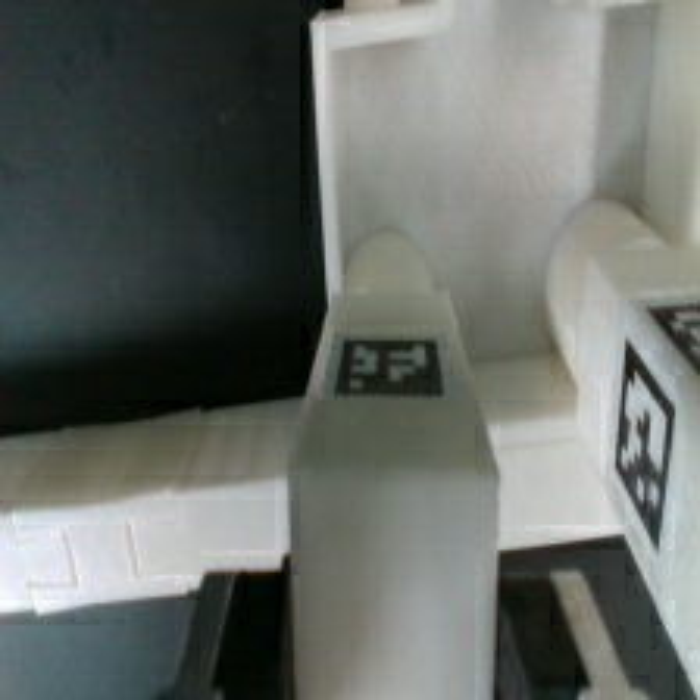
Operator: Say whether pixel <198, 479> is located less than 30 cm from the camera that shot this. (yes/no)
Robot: Yes
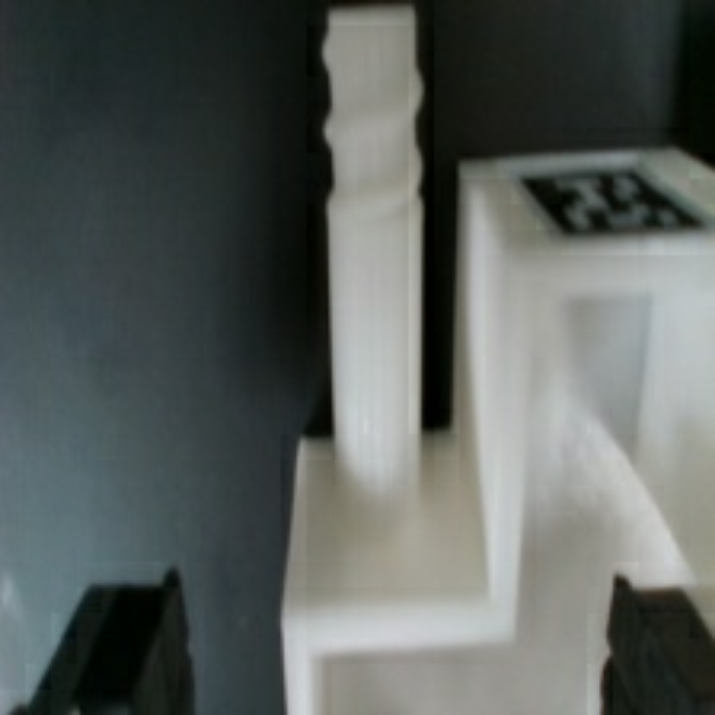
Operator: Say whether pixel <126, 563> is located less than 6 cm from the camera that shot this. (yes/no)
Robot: No
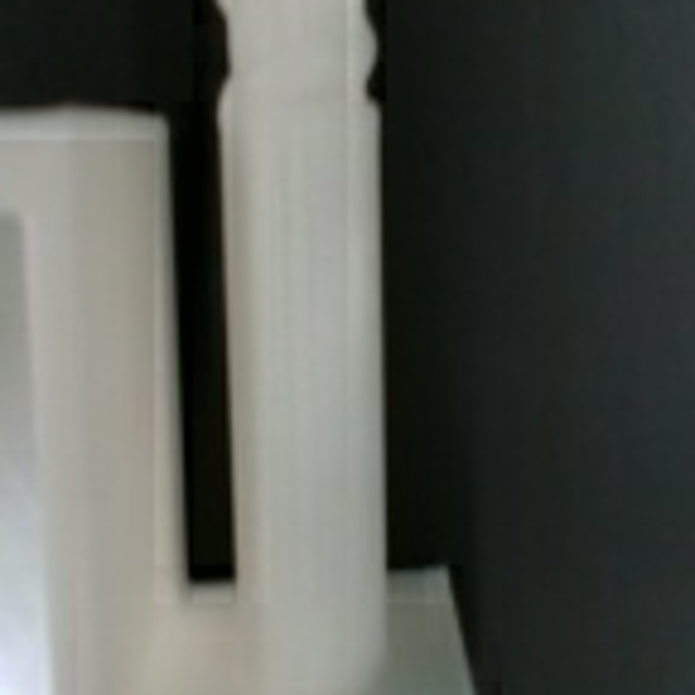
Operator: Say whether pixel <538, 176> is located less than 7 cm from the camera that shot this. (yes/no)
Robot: No
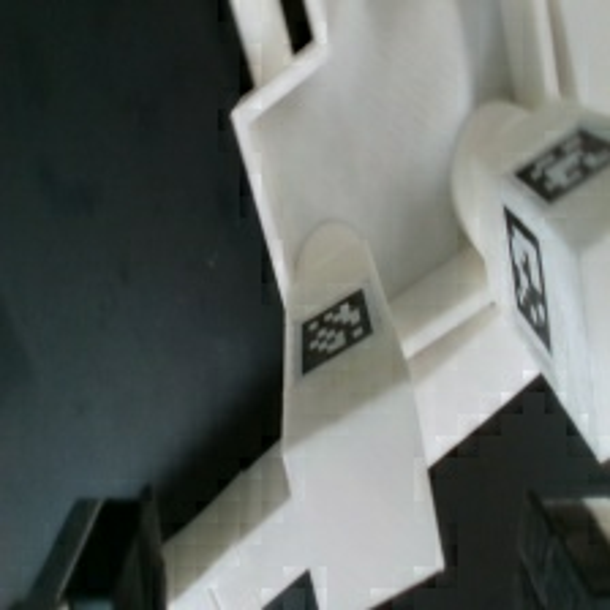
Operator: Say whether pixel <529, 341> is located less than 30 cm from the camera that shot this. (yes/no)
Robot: Yes
